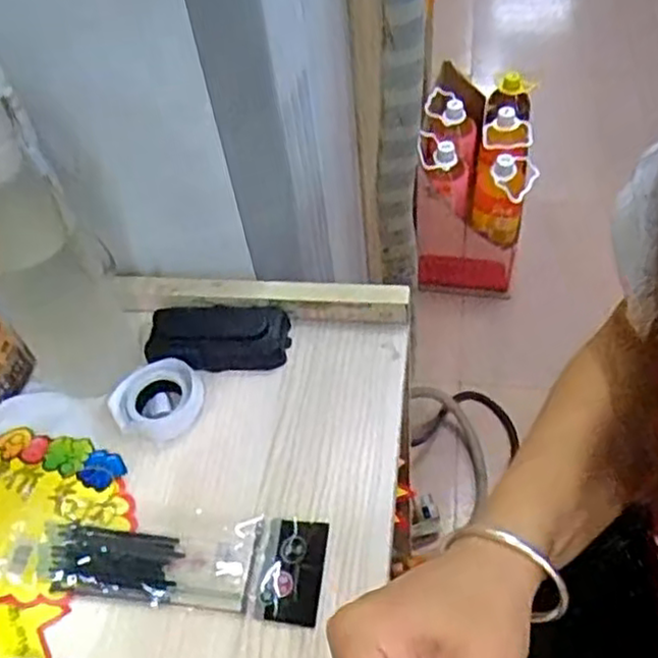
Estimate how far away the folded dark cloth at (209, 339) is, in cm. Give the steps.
Edges: (146, 340), (291, 340)
Real size ≈ 11.3 cm
Size in pixels = 291 - 146 = 145 px
Focal length ≈ 730 px
Depth = focal length × real size / size in pixels = 730 × 11.3 / 145 = 56.9 cm
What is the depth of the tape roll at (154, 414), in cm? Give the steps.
Edges: (106, 402), (204, 401)
Real size ≈ 7.2 cm
Size in pixels = √((204 - 106)² + (402 - 401)²) = 98 px
Depth = focal length × real size / size in pixels = 730 × 7.2 / 98 = 53.6 cm
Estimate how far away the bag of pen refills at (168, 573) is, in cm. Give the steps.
Edges: (18, 542), (320, 583)
Real size ≈ 19.7 cm
Size in pixels = √((320 - 18)² + (583 - 542)²) = 305 px
Depth = focal length × real size / size in pixels = 730 × 19.7 / 305 = 47.2 cm
